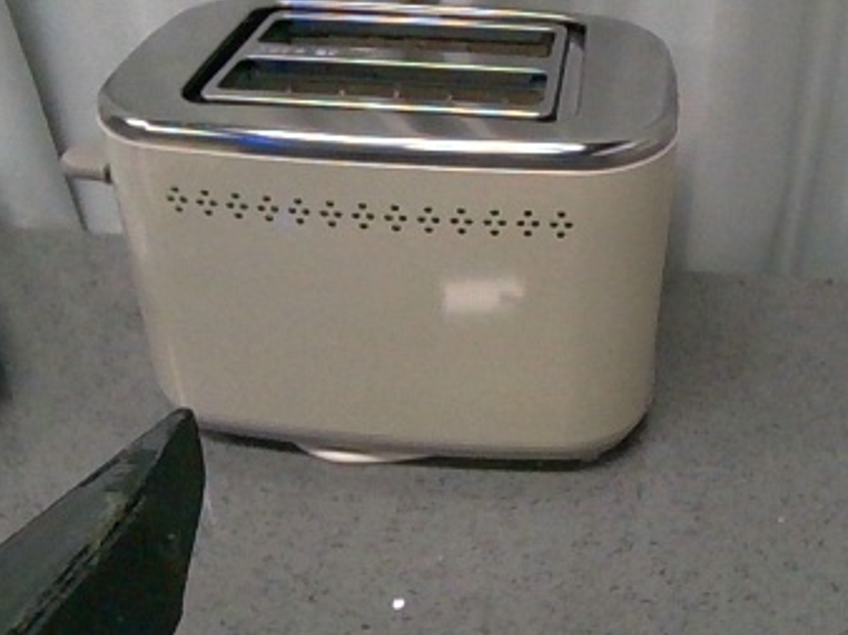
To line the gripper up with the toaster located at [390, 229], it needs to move 5.8 cm left.
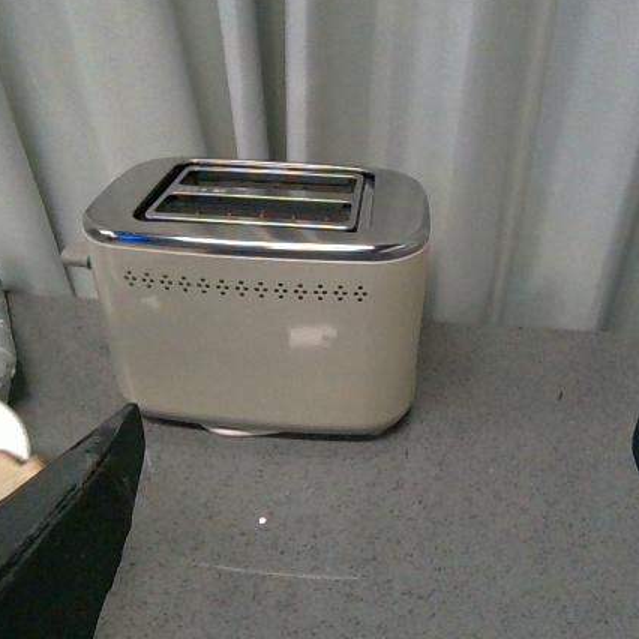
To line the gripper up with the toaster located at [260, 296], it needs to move 5.5 cm left.
